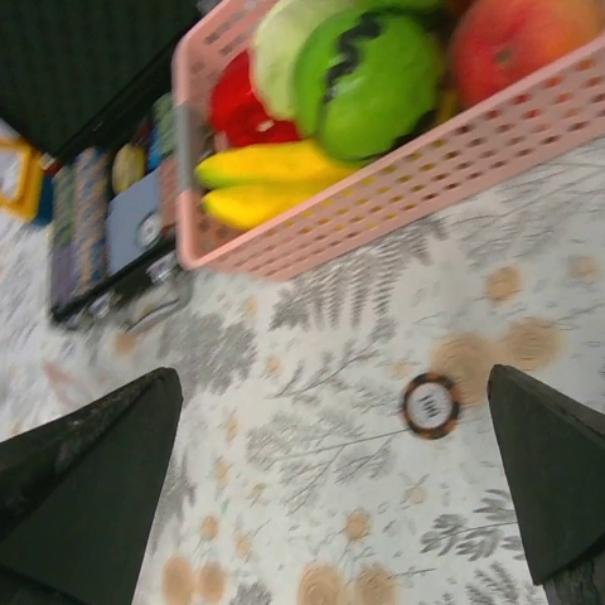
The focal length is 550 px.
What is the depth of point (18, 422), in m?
0.657
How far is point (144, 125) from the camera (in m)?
0.567
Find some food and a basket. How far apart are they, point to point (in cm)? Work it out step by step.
Food: pixel (369, 59), depth ≈ 25.3 cm
Basket: pixel (574, 101), depth ≈ 26.2 cm
Difference across the image ≈ 10.1 cm
Depth difference = 26.2 − 25.3 = 0.9 cm
Distance = √(difference across the image² + depth difference²) = √(10.1² + 0.9²) = 10.1 cm
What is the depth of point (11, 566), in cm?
7.3
